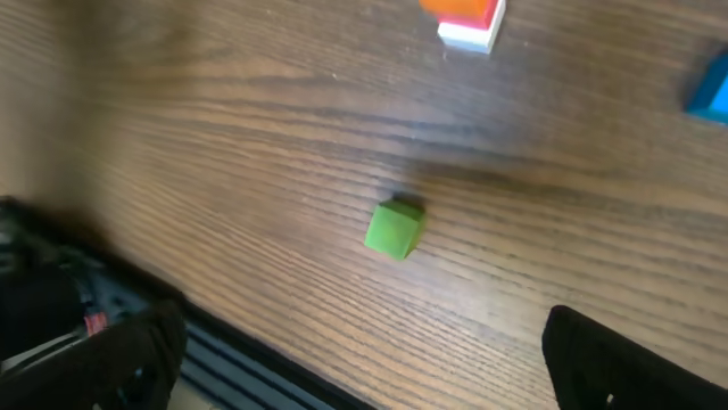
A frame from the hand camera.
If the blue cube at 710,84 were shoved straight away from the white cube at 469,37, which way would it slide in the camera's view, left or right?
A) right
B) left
A
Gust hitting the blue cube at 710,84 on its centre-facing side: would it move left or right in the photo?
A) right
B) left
A
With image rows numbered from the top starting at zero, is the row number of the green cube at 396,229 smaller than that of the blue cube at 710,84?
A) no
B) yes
A
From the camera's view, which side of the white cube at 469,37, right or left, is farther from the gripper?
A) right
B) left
A
